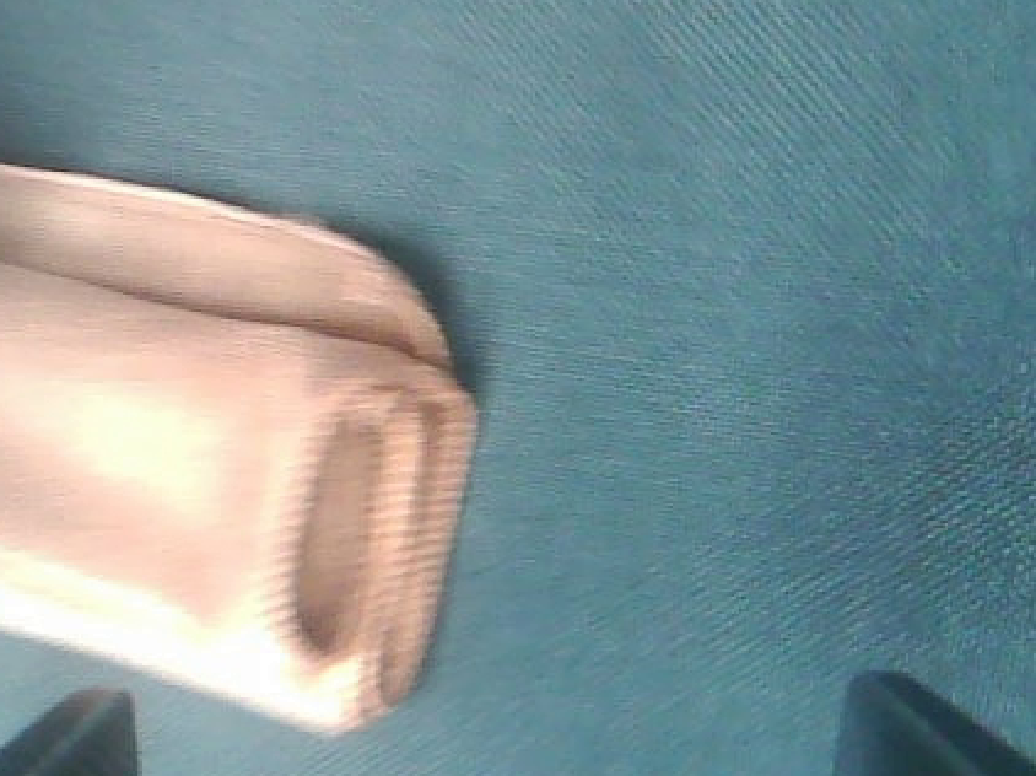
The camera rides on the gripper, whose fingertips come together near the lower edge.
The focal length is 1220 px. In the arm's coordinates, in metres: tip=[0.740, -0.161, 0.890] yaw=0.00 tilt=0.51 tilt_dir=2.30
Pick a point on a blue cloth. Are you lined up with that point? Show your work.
Blue cloth: at (828, 227)
Going straight down, the gripper lands at: (695, 618)
Gap right in the picture ≈ 0.025 m
Gap up in the picture ≈ 0.076 m
Picture right, in the arm's axes = (cos(yaw), sin(yaw)) = (cos(0.00), sin(0.00)) = (1.000, 0.000)
Picture up, in the arm's axes = (-sin(yaw), cos(yaw)) = (0.000, 1.000)
Move = gap right · picture right + gap up · picture up = 0.025 · (1.000, 0.000) + 0.076 · (0.000, 1.000) = (0.025, 0.076) m
Target = tip + move = (0.740, -0.161) + (0.025, 0.076) = (0.765, -0.085) m
Distance to move = √(0.025² + 0.076²) = 0.080 m
Lined up (within 0.02 m)? 0.080 ≥ 0.02, so no
